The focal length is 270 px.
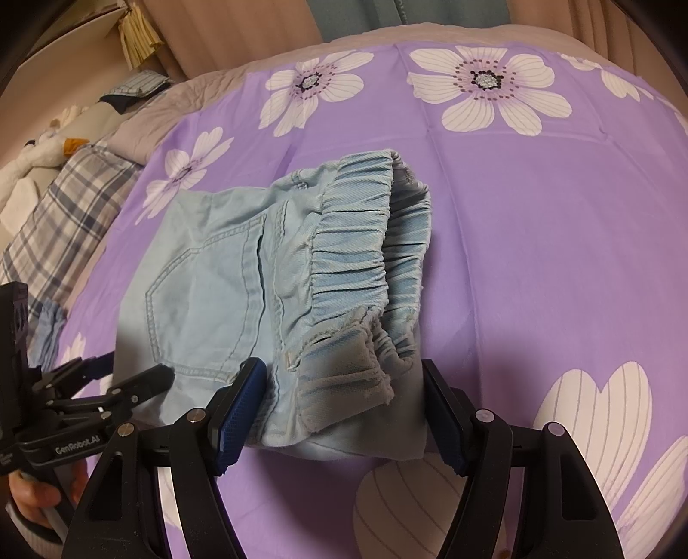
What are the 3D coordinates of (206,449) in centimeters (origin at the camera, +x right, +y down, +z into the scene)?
(-4.1, 4.6, 6.2)

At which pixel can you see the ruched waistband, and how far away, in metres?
(361,257), 0.093 metres

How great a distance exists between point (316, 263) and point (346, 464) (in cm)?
9.2

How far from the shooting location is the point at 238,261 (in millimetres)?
159

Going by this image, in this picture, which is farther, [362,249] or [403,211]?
[403,211]

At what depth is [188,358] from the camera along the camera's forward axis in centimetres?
14.5

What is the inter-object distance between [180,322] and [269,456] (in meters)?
0.116

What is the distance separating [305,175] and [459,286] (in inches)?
4.16

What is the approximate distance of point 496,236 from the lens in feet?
0.473

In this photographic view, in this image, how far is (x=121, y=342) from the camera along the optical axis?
15.3cm

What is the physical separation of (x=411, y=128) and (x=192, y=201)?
0.230 metres

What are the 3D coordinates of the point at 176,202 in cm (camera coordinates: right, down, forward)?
(-15.7, -8.7, 20.3)

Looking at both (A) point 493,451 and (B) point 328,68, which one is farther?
(B) point 328,68

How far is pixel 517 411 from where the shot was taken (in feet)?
0.302

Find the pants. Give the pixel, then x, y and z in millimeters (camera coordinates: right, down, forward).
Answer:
(241, 293), at (-63, -1, 155)

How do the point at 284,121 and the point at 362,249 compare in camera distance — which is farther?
the point at 284,121

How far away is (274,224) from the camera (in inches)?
5.66

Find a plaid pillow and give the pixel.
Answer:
(56, 224)

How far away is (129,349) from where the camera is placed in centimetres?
15.1

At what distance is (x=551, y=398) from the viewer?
8.8cm
